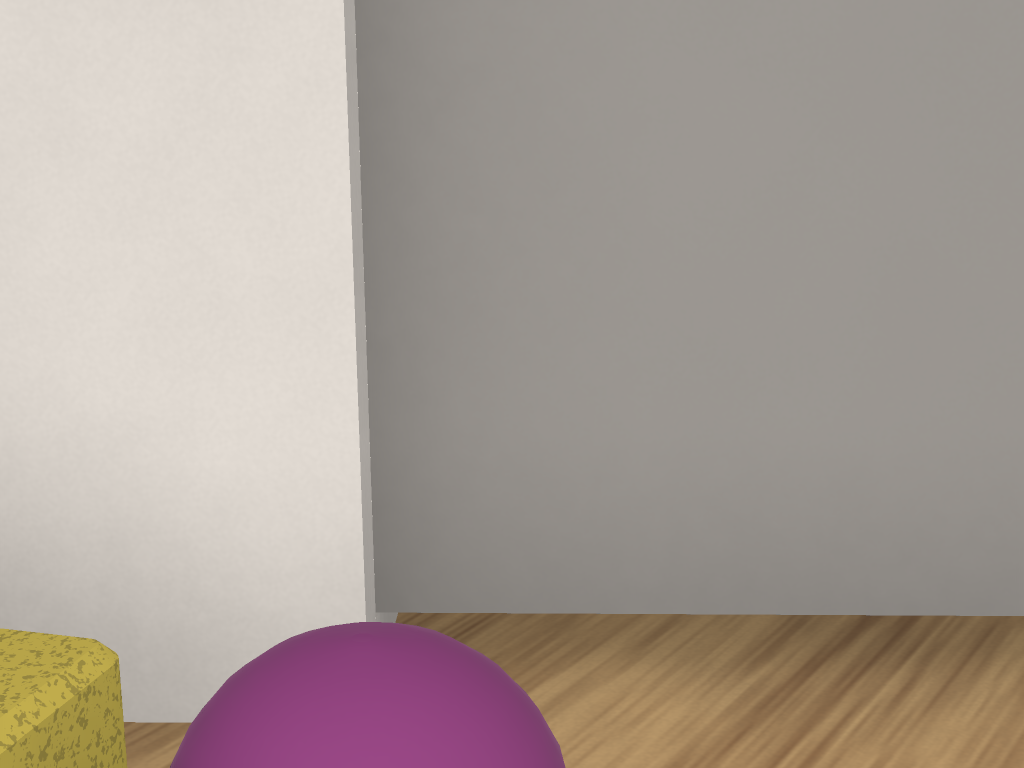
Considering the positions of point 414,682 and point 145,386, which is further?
point 145,386

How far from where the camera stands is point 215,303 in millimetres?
199

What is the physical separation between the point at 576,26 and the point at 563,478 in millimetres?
63

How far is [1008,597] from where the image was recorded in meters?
0.22

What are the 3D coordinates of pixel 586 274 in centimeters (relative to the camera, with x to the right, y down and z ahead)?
(1.0, -1.5, 21.3)

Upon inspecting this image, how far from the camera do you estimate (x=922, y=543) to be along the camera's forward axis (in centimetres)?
22.1

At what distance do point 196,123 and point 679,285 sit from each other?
2.71 inches

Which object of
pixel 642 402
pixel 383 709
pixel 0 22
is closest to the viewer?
pixel 383 709

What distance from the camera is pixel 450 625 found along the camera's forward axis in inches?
9.70

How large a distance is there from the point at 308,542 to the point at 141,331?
3.6cm

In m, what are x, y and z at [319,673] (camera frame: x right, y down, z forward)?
(-0.017, 0.026, 0.138)

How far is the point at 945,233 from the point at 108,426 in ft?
0.38

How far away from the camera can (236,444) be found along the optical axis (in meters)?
0.20

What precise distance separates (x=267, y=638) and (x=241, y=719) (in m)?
0.07

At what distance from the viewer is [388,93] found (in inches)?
8.20

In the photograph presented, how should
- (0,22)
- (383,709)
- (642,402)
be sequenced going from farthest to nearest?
(642,402)
(0,22)
(383,709)

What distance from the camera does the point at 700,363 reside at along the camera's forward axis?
0.708 feet

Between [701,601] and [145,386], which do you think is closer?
[145,386]

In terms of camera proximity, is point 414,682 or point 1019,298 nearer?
point 414,682

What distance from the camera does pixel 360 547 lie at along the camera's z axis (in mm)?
207

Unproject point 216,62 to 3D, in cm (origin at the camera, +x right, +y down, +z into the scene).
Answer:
(-3.7, -4.0, 19.2)

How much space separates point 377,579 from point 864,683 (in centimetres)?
7.3

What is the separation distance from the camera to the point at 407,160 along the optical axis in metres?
0.21
